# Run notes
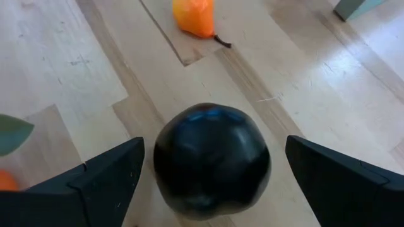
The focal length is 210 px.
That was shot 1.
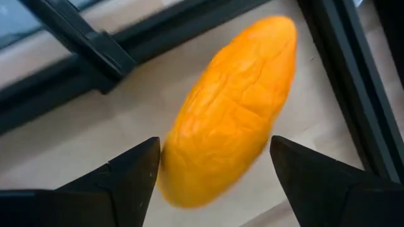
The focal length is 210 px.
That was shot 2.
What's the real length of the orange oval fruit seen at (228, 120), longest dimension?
4.3 inches

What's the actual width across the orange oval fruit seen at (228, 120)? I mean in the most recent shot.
1.7 inches

